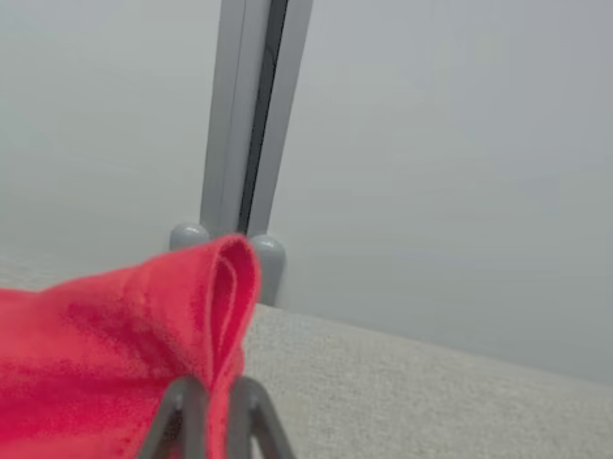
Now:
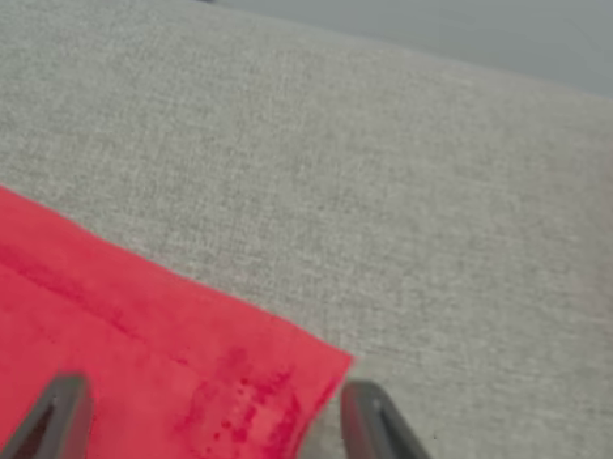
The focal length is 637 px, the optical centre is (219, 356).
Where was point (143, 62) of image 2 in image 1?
[279, 391]
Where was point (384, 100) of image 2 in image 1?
[457, 418]
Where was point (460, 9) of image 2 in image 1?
[492, 285]
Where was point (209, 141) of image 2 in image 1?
out of view
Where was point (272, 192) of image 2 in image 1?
out of view
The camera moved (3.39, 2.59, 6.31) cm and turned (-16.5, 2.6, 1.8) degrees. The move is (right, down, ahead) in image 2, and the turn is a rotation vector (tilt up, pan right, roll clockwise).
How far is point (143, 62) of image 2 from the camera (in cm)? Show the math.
In image 1: (279, 391)
Lens distortion: small
With the camera's turn undone = (279, 391) rotated by (16.5, -2.6, -1.8) degrees = (249, 203)
Parallax in y = 203 - 62 = 141 px
Pixels from centre = 203 - 356 = -153 px
Depth = (focal length × move down - pixels from centre × move ahead) / parallax = (637 × 2.59 - (-153) × 6.31) / 141 = (1649.83 - (-965.43)) / 141 = 2615.26 / 141 = 18.5 cm
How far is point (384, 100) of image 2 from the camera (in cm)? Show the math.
In image 1: (457, 418)
Lens distortion: small
With the camera's turn undone = (457, 418) rotated by (16.5, -2.6, -1.8) degrees = (427, 226)
Parallax in y = 226 - 100 = 126 px
Pixels from centre = 226 - 356 = -130 px
Depth = (focal length × move down - pixels from centre × move ahead) / parallax = (637 × 2.59 - (-130) × 6.31) / 126 = (1649.83 - (-820.3)) / 126 = 2470.13 / 126 = 19.6 cm
